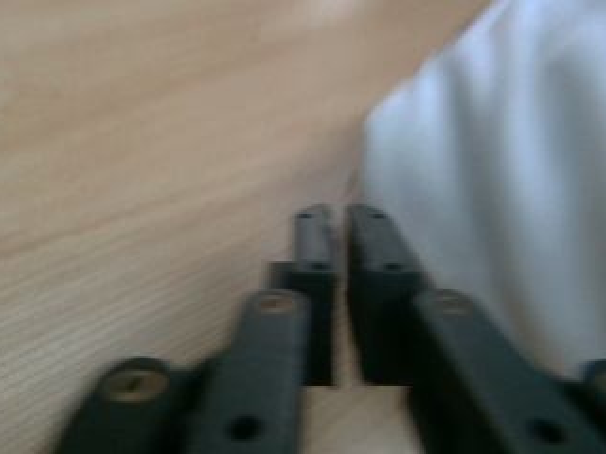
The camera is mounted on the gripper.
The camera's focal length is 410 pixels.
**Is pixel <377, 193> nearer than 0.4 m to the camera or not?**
yes

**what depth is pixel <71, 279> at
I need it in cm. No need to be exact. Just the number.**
13

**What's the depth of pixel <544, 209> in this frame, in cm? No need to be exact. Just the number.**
15

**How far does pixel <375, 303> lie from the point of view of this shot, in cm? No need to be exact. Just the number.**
8

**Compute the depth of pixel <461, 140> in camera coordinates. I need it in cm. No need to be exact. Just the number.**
18

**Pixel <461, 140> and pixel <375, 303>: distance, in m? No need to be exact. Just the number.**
0.12

